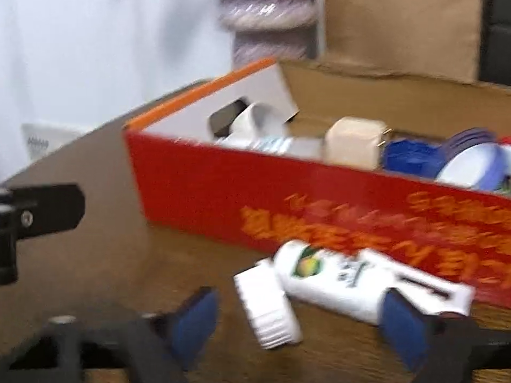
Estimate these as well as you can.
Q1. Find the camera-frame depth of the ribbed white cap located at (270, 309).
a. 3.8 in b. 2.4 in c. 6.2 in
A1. c

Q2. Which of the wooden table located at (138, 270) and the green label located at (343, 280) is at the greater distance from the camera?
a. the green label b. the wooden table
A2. b

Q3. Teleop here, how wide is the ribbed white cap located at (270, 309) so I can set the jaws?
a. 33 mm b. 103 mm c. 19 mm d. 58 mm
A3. c

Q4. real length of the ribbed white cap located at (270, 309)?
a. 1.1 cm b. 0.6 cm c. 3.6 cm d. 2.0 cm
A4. c

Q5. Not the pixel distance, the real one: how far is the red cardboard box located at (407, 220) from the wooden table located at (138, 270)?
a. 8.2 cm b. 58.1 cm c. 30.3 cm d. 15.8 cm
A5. d

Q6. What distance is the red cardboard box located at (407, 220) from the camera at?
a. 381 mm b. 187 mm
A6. b

